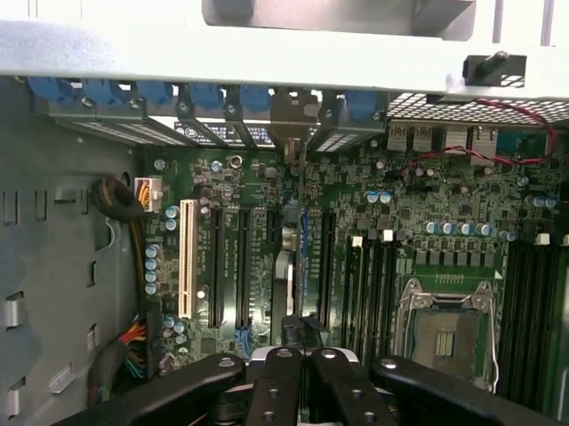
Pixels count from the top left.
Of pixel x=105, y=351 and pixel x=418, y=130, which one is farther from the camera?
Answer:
pixel x=418, y=130
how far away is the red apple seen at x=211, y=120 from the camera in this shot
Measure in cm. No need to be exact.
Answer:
not found
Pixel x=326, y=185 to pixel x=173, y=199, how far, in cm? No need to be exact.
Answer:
approx. 11 centimetres
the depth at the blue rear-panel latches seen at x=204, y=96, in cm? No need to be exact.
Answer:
approx. 14 centimetres
